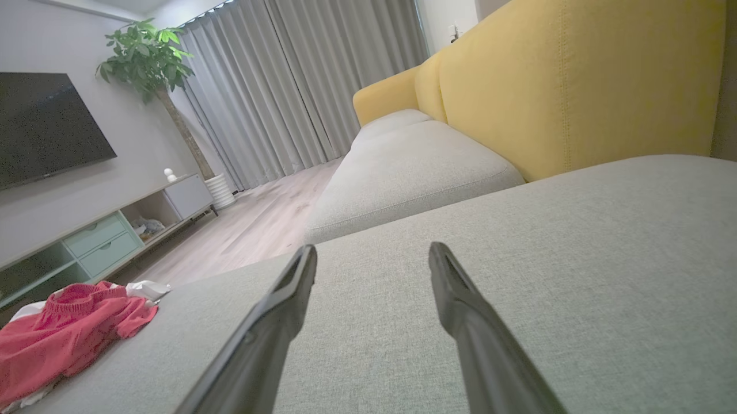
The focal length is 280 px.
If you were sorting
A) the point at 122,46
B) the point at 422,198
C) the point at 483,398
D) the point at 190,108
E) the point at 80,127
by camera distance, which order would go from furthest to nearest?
1. the point at 190,108
2. the point at 122,46
3. the point at 80,127
4. the point at 422,198
5. the point at 483,398

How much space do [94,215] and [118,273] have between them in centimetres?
50.1

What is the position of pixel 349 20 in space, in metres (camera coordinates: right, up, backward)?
(-0.217, 2.370, -3.153)

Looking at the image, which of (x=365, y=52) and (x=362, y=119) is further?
(x=365, y=52)

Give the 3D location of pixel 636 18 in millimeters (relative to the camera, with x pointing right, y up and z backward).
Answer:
(429, 340, -423)

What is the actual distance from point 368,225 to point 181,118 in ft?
11.029

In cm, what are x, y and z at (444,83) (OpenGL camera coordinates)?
(36.7, 71.9, -137.3)

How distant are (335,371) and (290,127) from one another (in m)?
3.872

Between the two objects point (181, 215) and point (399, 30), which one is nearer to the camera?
point (181, 215)

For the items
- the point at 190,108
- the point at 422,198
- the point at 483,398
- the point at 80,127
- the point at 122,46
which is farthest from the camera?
the point at 190,108

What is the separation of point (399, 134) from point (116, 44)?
3.116 meters

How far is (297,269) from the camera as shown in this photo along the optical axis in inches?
3.72

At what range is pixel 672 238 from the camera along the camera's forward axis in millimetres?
237

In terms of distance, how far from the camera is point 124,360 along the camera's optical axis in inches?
14.31

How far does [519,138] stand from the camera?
0.669 m

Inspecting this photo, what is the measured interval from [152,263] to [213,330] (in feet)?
8.089

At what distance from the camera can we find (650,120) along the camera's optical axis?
484 millimetres

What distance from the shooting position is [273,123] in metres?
3.665

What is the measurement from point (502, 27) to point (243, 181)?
3962 mm

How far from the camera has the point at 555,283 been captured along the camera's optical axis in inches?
9.32

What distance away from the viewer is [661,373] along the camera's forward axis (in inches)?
6.20

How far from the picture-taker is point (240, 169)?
12.912 feet

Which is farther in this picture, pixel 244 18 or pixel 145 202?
pixel 244 18
